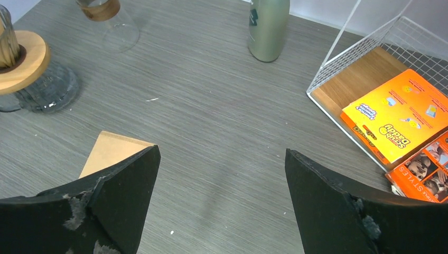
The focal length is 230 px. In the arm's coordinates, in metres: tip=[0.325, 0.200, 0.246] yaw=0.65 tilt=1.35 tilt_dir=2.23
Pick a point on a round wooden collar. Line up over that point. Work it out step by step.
Round wooden collar: pixel (17, 79)
Spot straight below the gripper: (231, 206)
Offset right in the picture ≈ -0.314 m
Offset up in the picture ≈ 0.165 m
Picture right, in the arm's axes = (cos(yaw), sin(yaw)) = (cos(0.65), sin(0.65)) = (0.796, 0.605)
Picture up, in the arm's axes = (-sin(yaw), cos(yaw)) = (-0.605, 0.796)
Move = offset right × picture right + offset up × picture up = -0.314 × (0.796, 0.605) + 0.165 × (-0.605, 0.796) = (-0.350, -0.059) m
Target = tip + move = (0.325, 0.200) + (-0.350, -0.059) = (-0.025, 0.141) m
Distance to move = √((-0.350)² + (-0.059)²) = 0.355 m
Lined up before the move (within 0.02 m)? 0.355 ≥ 0.02, so no
